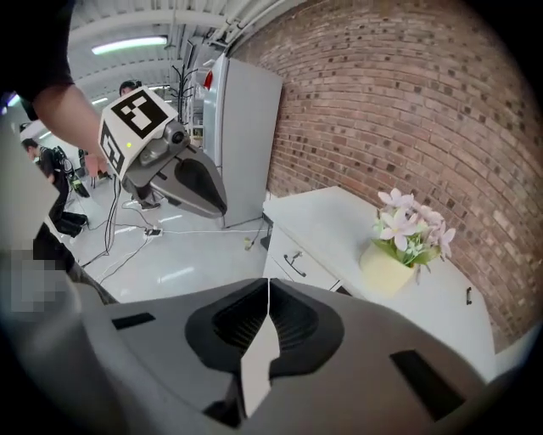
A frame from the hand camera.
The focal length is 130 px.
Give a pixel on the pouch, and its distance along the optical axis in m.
No pouch in view, so I can't say.

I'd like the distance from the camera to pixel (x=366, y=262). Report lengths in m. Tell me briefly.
That's 0.257 meters.

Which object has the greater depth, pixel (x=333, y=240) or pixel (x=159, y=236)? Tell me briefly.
Pixel (x=159, y=236) is the more distant one.

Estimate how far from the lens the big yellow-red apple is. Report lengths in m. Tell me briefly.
I can't tell, because I don't see any big yellow-red apple.

